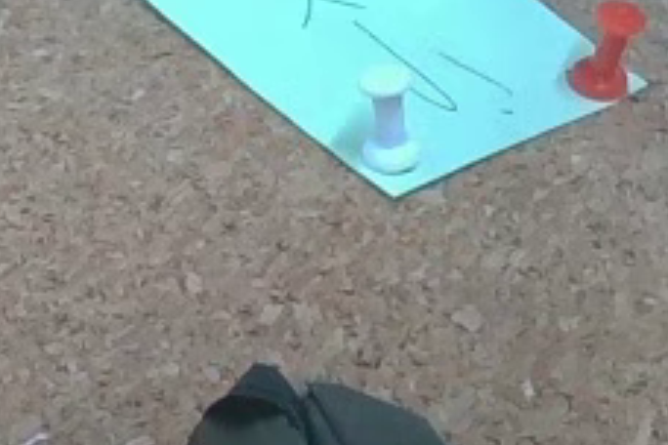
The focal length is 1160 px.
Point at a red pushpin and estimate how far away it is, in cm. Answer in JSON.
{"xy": [599, 77], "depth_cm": 16.2}
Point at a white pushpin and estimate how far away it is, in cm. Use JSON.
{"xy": [391, 150], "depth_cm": 14.9}
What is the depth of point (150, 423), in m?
0.115
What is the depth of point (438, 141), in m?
0.152
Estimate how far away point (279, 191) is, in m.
0.143
